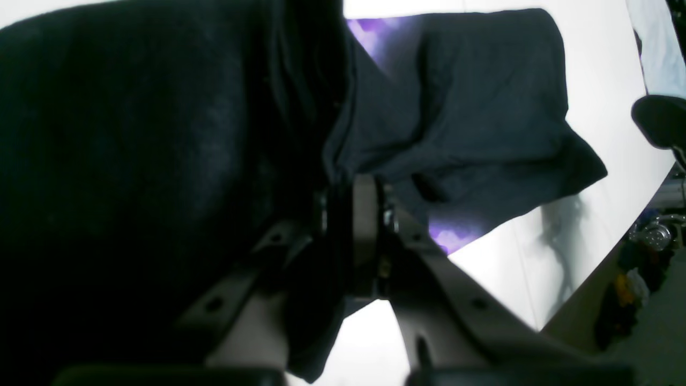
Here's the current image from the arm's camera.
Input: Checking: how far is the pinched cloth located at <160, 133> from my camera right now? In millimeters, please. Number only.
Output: 104
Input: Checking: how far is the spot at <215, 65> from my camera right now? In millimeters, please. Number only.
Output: 113
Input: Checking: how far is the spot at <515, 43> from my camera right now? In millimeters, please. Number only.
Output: 231
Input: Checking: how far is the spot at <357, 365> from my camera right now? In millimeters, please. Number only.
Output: 170
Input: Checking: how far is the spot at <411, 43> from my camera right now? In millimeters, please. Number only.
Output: 183
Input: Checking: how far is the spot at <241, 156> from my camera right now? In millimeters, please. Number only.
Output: 118
